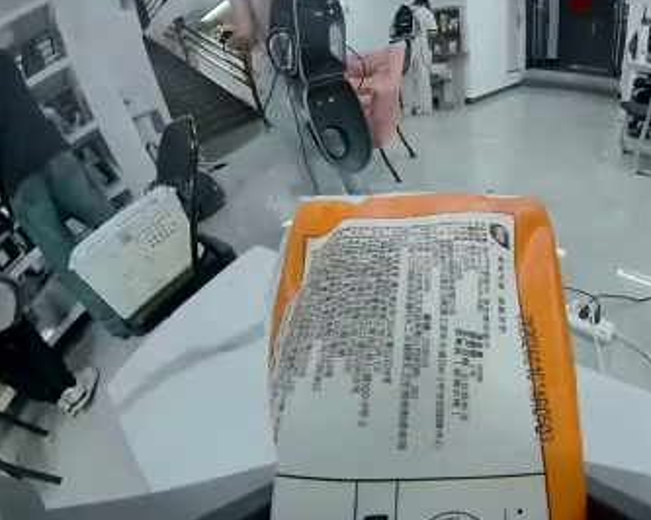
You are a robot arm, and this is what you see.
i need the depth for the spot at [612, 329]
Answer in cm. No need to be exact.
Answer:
60 cm
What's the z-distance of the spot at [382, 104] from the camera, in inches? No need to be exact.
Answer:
69 in
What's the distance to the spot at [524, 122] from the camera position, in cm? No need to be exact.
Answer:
249 cm
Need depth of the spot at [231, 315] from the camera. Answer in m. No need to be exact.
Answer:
0.63 m
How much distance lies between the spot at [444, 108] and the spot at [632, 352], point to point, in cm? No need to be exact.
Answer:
373 cm
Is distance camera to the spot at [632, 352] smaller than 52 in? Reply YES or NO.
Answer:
YES
